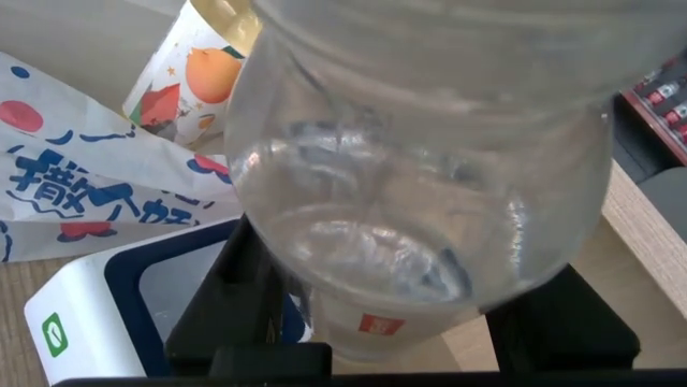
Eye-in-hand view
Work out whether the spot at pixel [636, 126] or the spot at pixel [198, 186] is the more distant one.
the spot at pixel [636, 126]
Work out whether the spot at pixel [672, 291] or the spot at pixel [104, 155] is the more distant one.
the spot at pixel [672, 291]
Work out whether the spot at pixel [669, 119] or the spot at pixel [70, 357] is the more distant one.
the spot at pixel [669, 119]
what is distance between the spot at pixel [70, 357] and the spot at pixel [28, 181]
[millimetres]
88 mm
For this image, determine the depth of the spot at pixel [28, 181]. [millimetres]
169 mm
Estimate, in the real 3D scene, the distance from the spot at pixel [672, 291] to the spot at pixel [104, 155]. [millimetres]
358 mm
